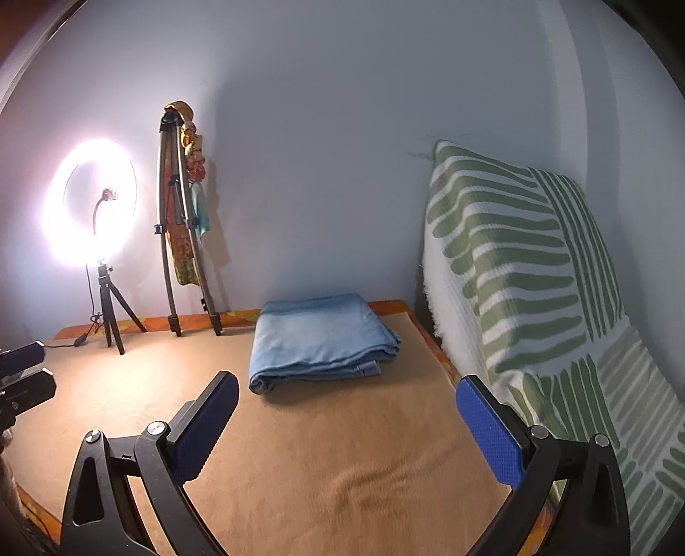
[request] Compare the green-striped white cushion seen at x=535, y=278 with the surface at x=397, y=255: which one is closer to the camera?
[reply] the green-striped white cushion seen at x=535, y=278
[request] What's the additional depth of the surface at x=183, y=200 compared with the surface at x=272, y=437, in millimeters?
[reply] ~95mm
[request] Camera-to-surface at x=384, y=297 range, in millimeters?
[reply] ~700mm
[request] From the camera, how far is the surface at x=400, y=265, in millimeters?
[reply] ~663mm
